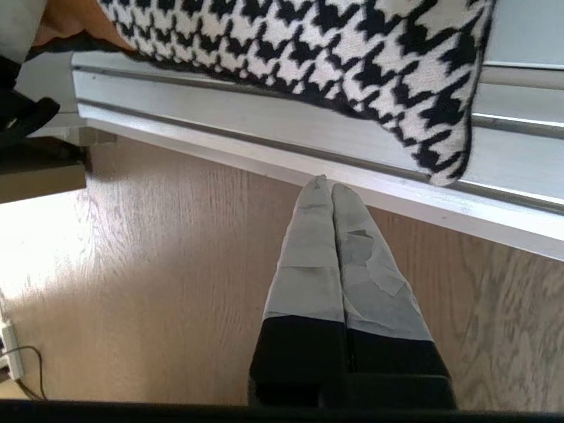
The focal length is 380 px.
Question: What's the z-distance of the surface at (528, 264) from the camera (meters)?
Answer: 0.280 m

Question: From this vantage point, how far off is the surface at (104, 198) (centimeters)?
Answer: 65.5 cm

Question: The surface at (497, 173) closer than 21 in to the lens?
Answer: yes

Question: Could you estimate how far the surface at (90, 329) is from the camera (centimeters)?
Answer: 84.8 cm

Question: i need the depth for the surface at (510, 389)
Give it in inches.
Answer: 12.3 in

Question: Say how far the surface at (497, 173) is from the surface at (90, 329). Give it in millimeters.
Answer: 885 mm

